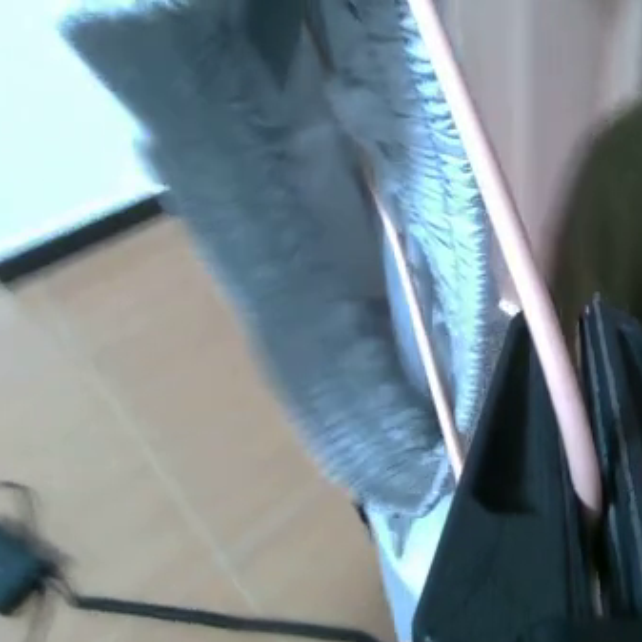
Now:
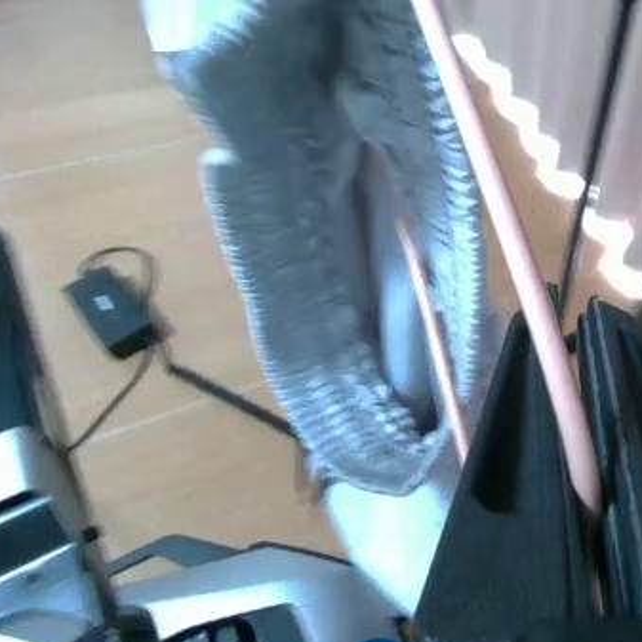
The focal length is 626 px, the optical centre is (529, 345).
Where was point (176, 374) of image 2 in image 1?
[86, 607]
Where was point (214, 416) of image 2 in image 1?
[142, 639]
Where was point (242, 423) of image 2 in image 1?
[177, 636]
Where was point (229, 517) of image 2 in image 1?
out of view
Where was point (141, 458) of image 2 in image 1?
out of view
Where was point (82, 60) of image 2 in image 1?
out of view
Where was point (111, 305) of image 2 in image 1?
out of view
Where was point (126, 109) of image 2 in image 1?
out of view
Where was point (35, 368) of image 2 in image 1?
out of view
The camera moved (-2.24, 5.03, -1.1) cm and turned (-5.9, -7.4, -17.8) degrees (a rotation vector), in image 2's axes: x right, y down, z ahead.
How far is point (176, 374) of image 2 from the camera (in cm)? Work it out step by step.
Same point in image 1: (86, 607)
Lens distortion: too large to triangulate
Depth ~ 124.7 cm
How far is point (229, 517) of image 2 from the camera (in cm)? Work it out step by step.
Same point in image 1: out of view, so can't triangulate
Depth ~ 109.2 cm
